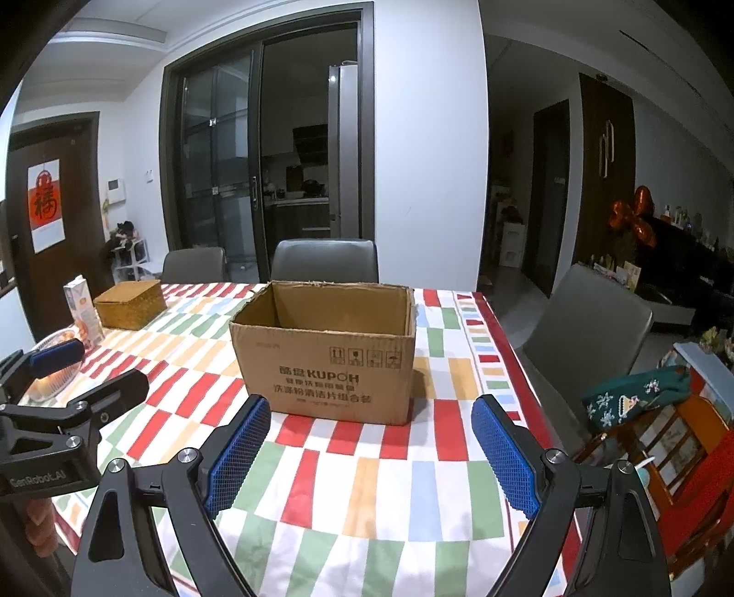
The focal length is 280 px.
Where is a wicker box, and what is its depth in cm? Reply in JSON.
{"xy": [128, 305], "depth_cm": 56.1}
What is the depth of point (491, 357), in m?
0.507
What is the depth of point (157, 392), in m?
0.400
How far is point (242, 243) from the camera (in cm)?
176.9
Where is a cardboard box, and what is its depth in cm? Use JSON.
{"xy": [327, 351], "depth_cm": 31.8}
